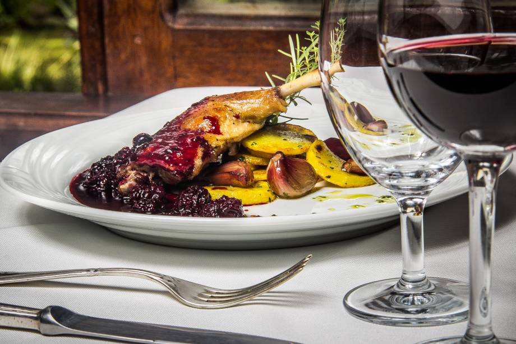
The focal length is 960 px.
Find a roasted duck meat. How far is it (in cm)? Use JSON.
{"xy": [206, 133], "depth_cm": 66.1}
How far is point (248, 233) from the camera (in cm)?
51.5
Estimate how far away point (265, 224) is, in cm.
50.7
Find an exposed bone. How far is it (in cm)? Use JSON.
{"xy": [307, 81], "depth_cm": 66.0}
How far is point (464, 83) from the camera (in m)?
0.408
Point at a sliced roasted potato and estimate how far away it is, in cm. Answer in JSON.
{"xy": [279, 140], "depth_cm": 67.2}
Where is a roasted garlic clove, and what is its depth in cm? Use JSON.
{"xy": [290, 176], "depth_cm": 61.6}
